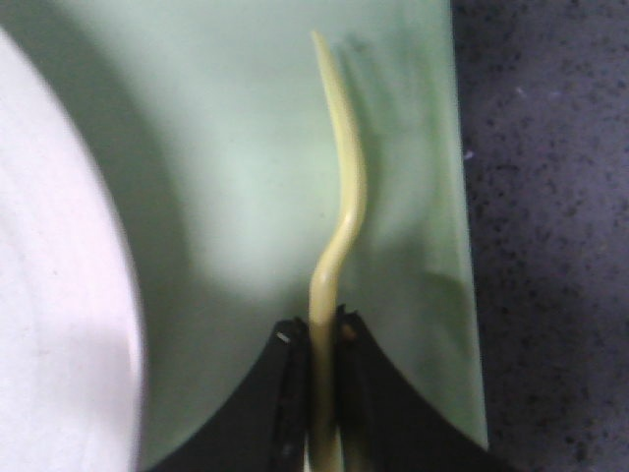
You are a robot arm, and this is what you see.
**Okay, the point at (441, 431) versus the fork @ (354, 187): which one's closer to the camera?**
The point at (441, 431)

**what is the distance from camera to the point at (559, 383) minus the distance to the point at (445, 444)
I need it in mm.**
64 mm

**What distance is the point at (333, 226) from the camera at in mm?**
129 mm

